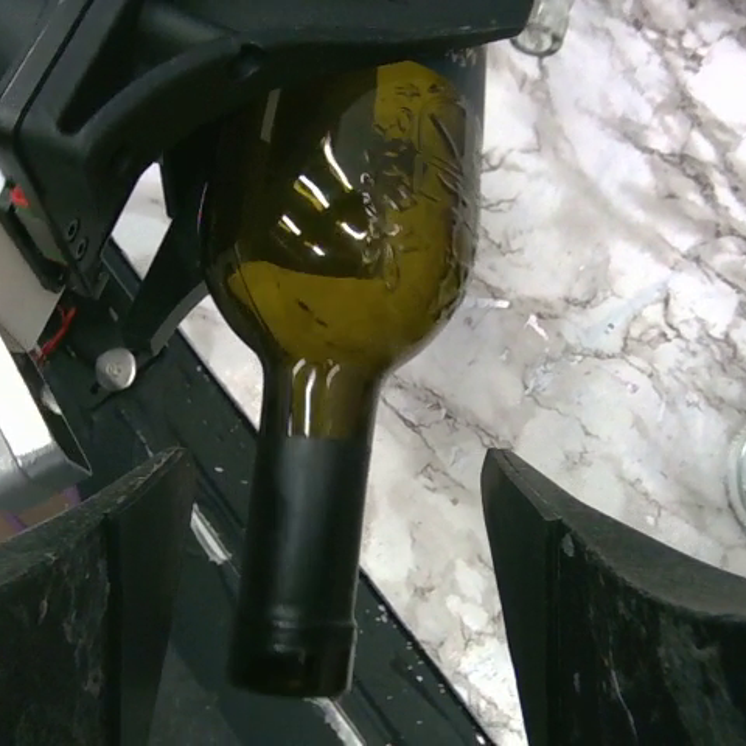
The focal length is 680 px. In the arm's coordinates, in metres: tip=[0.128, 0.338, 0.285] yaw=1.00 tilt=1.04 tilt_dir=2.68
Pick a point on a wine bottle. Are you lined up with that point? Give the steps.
Wine bottle: at (339, 216)
Going straight down, the gripper lands at: (345, 463)
Error right in the image ≈ 0.001 m
Error up in the image ≈ 0.056 m
Image right, in the arm's axes = (cos(yaw), sin(yaw)) = (cos(1.00), sin(1.00)) = (0.540, 0.841)
Image up, in the arm's axes = (-sin(yaw), cos(yaw)) = (-0.841, 0.540)
Move = error right × image right + error up × image up = 0.001 × (0.540, 0.841) + 0.056 × (-0.841, 0.540) = (-0.047, 0.031) m
Goal = tip + move = (0.128, 0.338) + (-0.047, 0.031) = (0.081, 0.369) m
Distance to move = √((-0.047)² + 0.031²) = 0.056 m
Lined up (within 0.02 m)? 0.056 ≥ 0.02, so no
